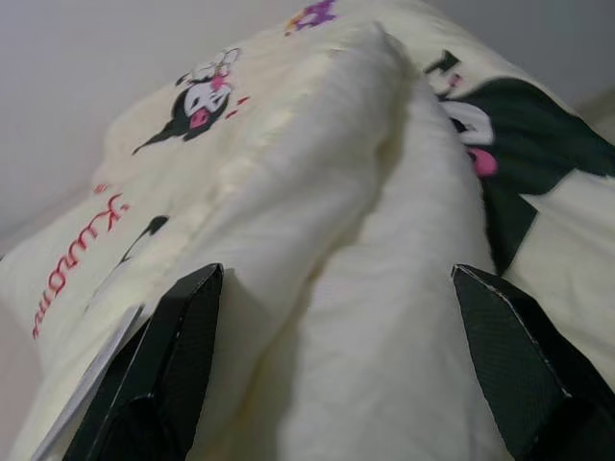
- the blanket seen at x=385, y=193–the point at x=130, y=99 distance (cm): 78
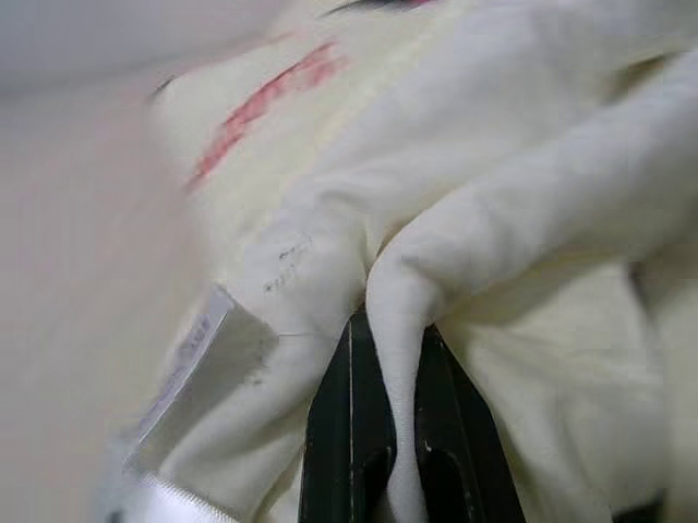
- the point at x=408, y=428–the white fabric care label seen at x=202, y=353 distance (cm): 5
